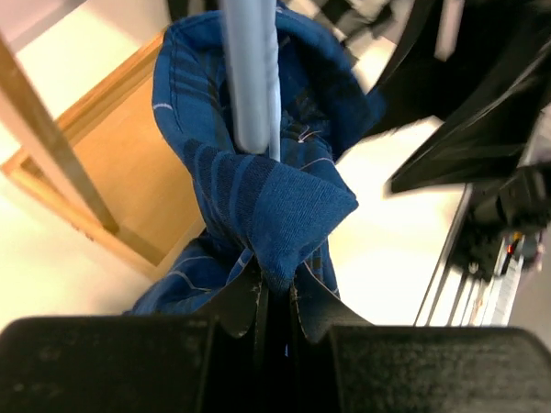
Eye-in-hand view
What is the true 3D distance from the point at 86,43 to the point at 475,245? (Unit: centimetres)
68.2
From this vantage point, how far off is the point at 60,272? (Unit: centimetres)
43.4
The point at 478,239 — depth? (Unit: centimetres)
55.3
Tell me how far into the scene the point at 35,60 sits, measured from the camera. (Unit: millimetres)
531
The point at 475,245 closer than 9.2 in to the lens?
No.
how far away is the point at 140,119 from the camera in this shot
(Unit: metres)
0.524
